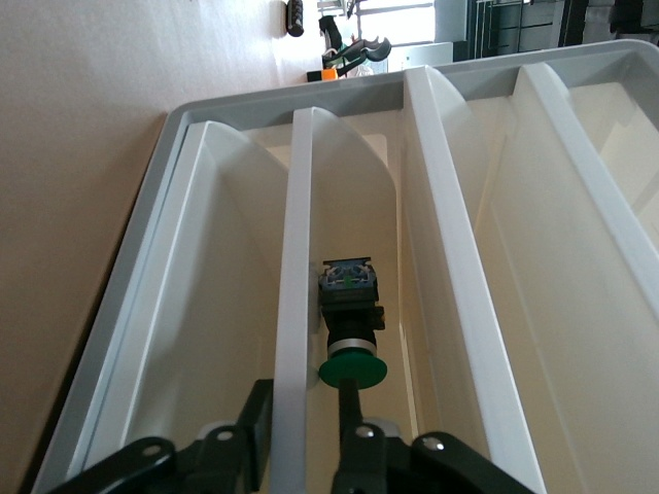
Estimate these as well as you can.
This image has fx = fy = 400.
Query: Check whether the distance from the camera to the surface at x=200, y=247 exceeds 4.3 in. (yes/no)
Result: yes
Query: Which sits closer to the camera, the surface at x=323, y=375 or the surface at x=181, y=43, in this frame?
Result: the surface at x=323, y=375
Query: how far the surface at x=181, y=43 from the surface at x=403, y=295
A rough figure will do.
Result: 10 in
